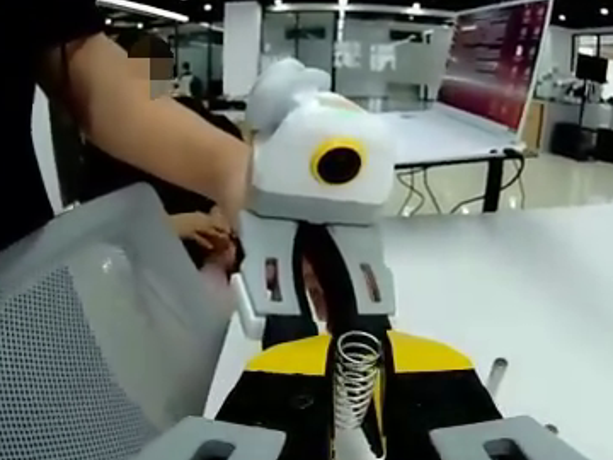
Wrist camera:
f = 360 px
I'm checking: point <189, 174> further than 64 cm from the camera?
no

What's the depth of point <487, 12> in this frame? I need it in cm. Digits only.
53.8

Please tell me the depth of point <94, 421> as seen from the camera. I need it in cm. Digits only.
19.2

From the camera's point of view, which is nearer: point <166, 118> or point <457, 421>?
point <457, 421>

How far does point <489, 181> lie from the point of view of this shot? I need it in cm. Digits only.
69.4

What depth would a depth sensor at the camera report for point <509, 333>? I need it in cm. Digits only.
33.2

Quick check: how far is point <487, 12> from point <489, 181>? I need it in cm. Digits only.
35.5

